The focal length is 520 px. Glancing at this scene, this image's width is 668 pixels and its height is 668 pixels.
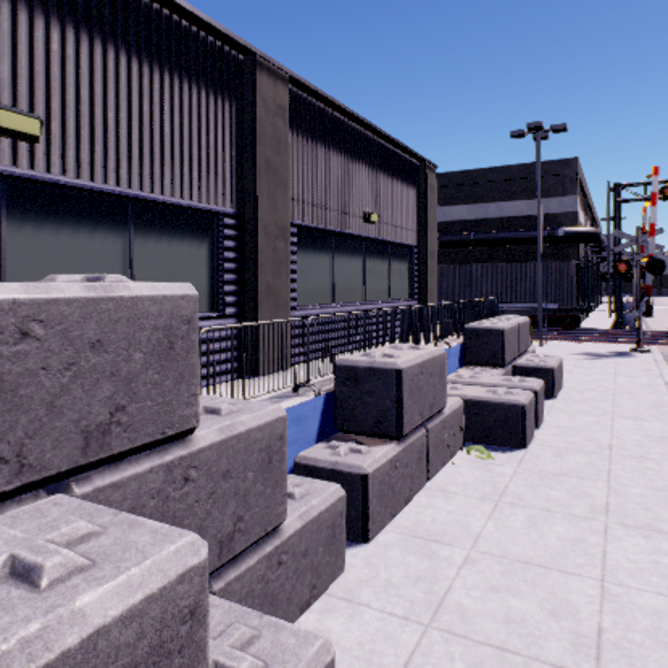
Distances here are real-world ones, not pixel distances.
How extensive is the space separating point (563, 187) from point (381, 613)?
109ft

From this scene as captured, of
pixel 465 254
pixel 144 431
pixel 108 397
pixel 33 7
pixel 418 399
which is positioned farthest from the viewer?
pixel 465 254

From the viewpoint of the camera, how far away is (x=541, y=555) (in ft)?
18.3

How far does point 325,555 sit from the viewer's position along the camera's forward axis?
16.4 feet

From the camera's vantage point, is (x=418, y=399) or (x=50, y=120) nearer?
(x=50, y=120)

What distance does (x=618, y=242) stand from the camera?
30.1 meters

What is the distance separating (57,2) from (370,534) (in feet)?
21.5

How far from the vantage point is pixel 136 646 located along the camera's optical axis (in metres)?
1.84

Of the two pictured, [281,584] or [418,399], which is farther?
[418,399]

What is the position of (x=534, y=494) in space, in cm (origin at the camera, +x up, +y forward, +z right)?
(-210, 711, 270)

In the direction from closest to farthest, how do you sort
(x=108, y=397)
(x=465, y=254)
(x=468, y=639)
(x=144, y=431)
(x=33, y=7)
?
(x=108, y=397) → (x=144, y=431) → (x=468, y=639) → (x=33, y=7) → (x=465, y=254)

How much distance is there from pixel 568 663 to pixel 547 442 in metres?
5.68

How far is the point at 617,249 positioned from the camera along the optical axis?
21.3 meters

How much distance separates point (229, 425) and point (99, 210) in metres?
3.52

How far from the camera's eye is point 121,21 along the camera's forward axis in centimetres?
578

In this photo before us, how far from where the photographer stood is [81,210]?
5685 mm

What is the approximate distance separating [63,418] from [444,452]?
653 centimetres

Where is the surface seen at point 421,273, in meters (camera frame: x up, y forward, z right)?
(1.83, 14.91, 2.59)

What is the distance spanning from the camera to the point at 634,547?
569cm

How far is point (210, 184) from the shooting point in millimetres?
7230

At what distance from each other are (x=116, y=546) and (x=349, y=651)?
2886 mm

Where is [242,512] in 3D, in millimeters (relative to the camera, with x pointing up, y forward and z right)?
(-1263, 3904, -652)

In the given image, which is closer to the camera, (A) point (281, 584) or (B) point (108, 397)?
(B) point (108, 397)
